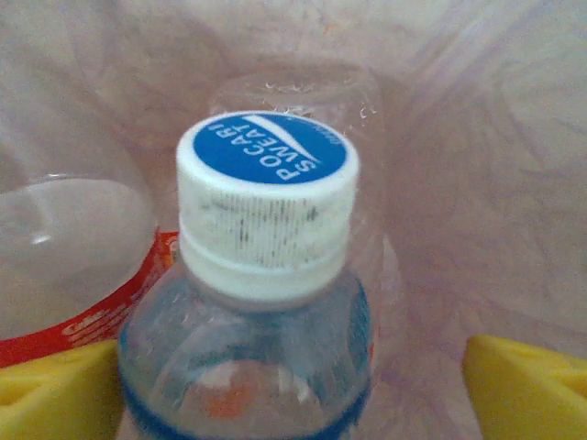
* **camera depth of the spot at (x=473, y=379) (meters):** 0.088
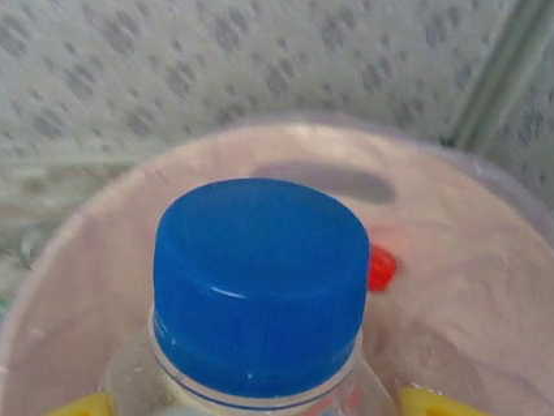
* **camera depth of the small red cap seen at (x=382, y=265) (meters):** 0.335
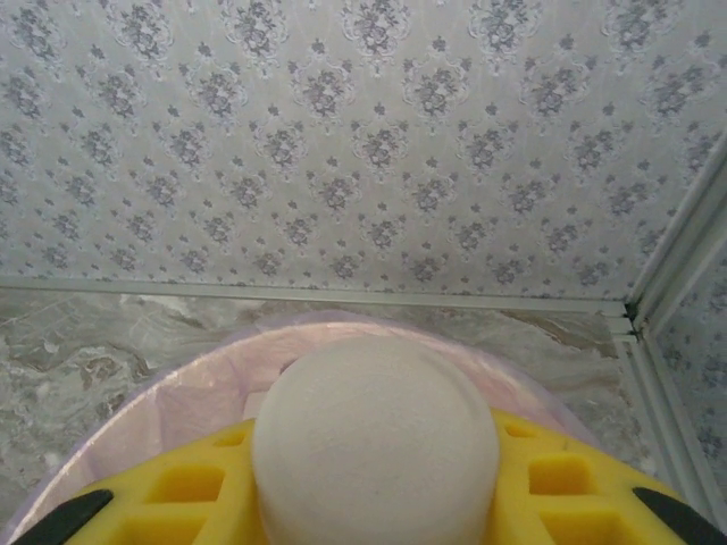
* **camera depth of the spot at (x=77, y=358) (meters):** 0.603
